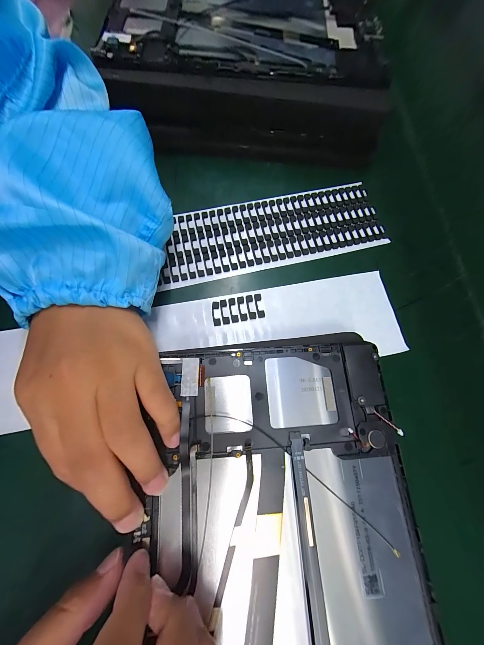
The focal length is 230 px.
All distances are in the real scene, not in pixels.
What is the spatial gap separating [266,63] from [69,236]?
20.9cm

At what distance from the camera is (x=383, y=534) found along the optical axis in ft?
0.411

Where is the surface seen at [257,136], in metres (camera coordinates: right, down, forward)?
(0.014, -0.171, 0.216)

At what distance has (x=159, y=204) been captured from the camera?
0.486 feet

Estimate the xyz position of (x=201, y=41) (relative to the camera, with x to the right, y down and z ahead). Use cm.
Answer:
(-3.4, -23.4, 19.5)

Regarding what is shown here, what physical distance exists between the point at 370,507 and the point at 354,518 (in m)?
0.011

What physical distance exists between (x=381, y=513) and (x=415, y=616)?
0.044m

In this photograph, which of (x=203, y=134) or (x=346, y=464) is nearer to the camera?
(x=346, y=464)

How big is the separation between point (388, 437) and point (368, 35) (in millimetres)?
326

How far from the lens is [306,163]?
23.8 centimetres

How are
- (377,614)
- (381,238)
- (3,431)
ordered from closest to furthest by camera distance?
(377,614) → (3,431) → (381,238)

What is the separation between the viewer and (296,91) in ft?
0.611

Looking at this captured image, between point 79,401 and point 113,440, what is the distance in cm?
2.3

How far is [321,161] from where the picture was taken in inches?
9.19

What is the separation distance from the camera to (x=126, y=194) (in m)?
0.145

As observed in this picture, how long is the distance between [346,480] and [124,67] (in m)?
0.332

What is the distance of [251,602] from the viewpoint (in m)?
0.114

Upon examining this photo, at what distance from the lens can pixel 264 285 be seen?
0.630 feet

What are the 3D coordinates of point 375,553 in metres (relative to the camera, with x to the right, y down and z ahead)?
(0.070, 0.121, 0.123)

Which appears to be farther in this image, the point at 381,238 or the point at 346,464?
the point at 381,238

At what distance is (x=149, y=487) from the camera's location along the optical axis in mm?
117

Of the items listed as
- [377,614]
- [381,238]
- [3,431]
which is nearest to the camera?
[377,614]
